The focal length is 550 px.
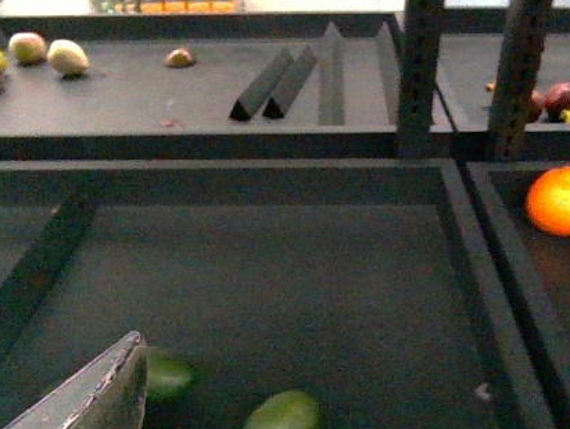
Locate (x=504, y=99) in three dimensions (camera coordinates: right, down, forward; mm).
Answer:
(327, -172, 804)

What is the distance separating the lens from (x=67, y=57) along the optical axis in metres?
1.31

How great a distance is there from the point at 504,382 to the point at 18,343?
1.845 ft

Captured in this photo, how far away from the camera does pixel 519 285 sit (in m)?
0.60

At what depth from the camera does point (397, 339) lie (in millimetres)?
643

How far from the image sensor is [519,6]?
0.73 metres

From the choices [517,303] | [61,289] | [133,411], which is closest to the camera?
[133,411]

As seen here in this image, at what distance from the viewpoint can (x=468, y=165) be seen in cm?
83.3

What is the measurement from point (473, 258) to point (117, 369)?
2.065 feet

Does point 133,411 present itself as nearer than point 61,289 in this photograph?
Yes

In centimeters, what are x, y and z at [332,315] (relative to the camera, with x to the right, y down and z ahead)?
(5.9, 12.7, 68.5)

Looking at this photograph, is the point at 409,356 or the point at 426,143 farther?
the point at 426,143

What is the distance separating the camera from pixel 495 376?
548 mm

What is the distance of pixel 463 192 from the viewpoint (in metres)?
0.78

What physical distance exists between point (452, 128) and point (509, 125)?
9.6 centimetres

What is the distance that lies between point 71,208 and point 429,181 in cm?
55.1

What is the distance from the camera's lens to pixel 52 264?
31.13 inches

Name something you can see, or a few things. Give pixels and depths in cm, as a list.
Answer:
- black upright post (425, 18): 73.5 cm
